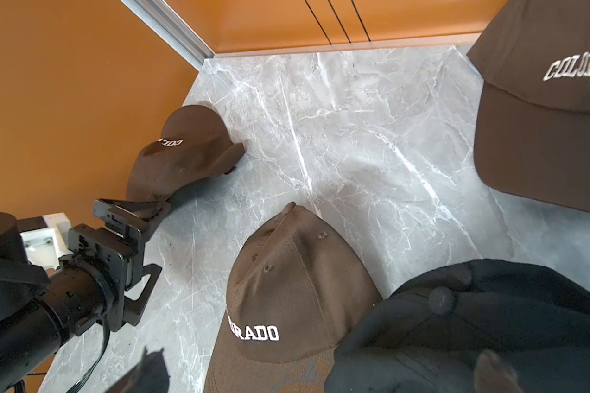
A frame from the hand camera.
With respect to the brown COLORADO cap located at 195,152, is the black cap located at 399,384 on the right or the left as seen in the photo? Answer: right
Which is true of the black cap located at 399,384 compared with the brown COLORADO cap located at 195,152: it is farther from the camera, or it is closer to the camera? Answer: closer
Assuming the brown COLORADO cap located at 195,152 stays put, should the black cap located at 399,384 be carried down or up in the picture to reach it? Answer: up
